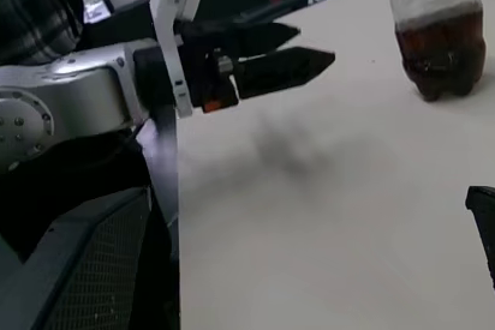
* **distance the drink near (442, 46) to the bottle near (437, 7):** 3 cm.
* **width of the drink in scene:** 7 cm.
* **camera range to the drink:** 39 cm.
